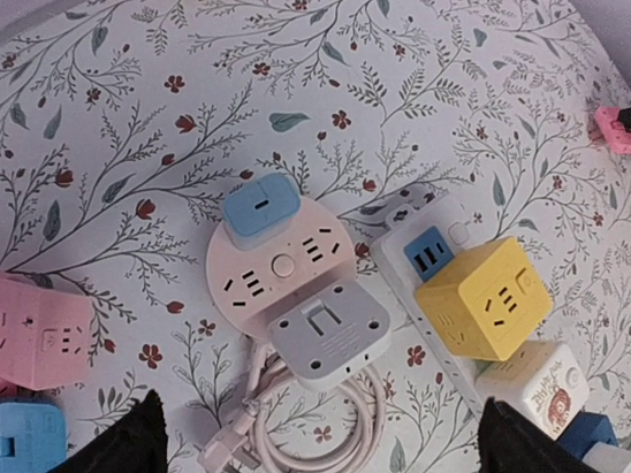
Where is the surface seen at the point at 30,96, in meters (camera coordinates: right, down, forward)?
(-0.246, -0.119, 0.262)

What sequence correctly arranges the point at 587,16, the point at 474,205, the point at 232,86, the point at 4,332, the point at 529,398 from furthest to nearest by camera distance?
the point at 587,16
the point at 474,205
the point at 232,86
the point at 529,398
the point at 4,332

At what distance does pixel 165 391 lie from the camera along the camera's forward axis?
0.812 ft

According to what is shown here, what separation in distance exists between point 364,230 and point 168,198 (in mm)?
150

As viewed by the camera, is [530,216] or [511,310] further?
[530,216]

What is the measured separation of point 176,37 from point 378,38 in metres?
0.189

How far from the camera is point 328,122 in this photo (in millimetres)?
314

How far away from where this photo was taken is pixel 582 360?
327mm

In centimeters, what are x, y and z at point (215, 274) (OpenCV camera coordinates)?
(-6.3, 2.4, 24.4)

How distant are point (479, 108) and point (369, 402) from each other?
291 mm

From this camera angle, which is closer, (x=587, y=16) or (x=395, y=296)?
(x=395, y=296)

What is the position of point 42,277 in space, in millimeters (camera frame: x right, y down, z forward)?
(-202, 32, 242)

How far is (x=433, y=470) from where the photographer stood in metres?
0.275

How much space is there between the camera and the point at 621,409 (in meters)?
0.329

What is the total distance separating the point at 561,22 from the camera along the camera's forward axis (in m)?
0.433

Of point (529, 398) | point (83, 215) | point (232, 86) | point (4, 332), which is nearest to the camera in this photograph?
point (4, 332)

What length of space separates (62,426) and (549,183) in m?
0.482

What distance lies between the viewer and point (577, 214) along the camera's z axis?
35.9 centimetres

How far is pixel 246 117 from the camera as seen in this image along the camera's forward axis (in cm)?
29.9

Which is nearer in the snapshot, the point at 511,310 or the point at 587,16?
the point at 511,310

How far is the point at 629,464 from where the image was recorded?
0.171 metres

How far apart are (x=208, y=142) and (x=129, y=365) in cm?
17.6

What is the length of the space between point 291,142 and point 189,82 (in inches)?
3.95
